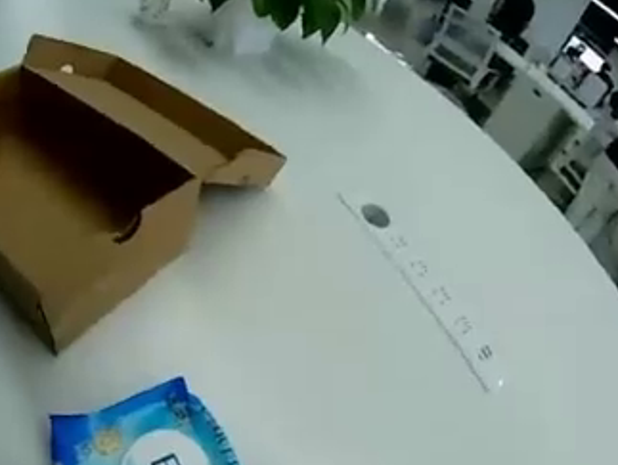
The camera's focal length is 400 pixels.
[request] Which one is closer to the lens, the surface at column 372, row 125 or the surface at column 588, row 123, in this image?
[reply] surface at column 372, row 125
[request] Answer this for the image: the surface at column 8, row 444 closer to the camera than the surface at column 90, row 238? (yes/no)
[reply] yes
[request] Need to know the nearer one: the surface at column 504, row 83 or the surface at column 161, row 274.
[reply] surface at column 161, row 274
[request] From the viewpoint of this shot, is the surface at column 88, row 37 under 1 metre away? (yes/no)
[reply] yes
